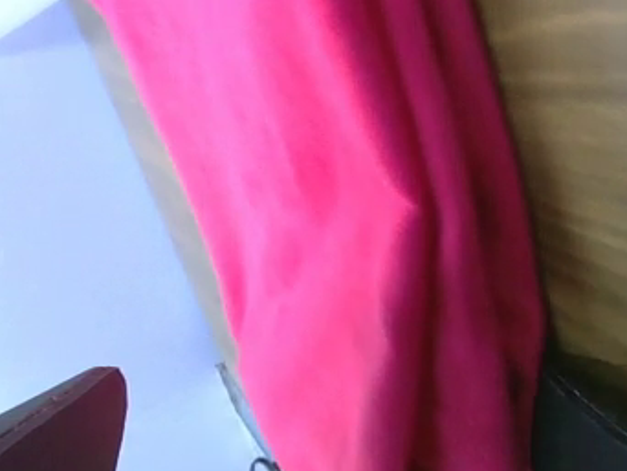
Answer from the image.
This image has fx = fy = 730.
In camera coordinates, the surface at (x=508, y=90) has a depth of 10.7 cm.
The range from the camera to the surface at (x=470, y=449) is 13.0 cm.
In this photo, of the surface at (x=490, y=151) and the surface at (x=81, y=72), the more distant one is the surface at (x=81, y=72).
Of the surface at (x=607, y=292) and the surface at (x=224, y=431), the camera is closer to the surface at (x=607, y=292).
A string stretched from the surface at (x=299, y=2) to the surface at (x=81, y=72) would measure 65.2 cm.
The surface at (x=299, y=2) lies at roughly 11.9 cm from the camera.
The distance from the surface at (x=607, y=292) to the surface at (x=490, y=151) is 2.9 cm.
